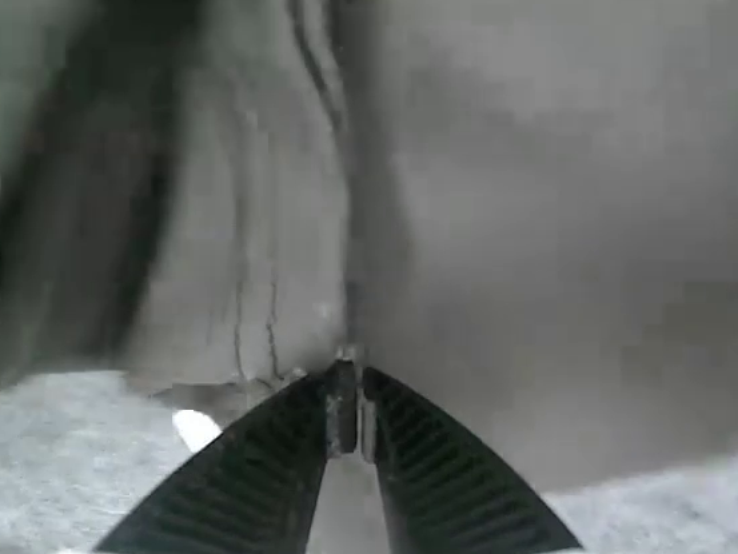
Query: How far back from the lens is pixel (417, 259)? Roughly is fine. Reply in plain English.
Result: Close to 139 millimetres.
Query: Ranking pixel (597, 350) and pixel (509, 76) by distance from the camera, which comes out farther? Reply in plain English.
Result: It would be pixel (597, 350).
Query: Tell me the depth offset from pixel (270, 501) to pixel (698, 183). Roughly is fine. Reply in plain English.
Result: By about 31 millimetres.
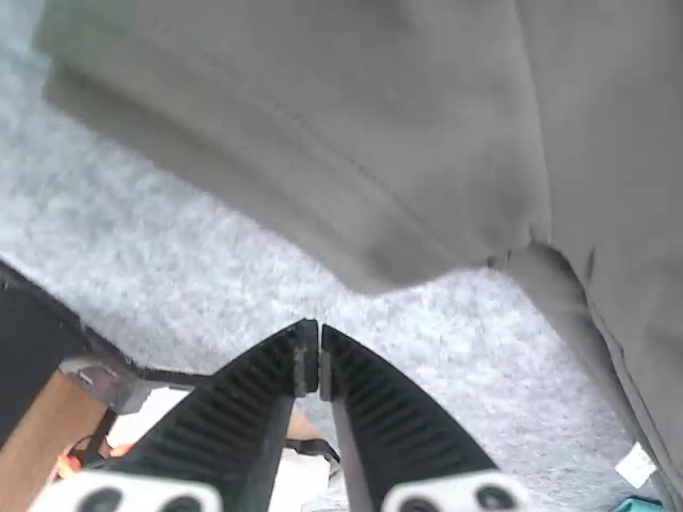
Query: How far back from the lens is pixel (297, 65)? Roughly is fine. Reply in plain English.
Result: Close to 119 millimetres.
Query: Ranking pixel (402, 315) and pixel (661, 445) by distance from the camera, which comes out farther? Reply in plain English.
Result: It would be pixel (661, 445).
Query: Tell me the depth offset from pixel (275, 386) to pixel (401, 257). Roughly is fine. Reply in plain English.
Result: By about 52 millimetres.
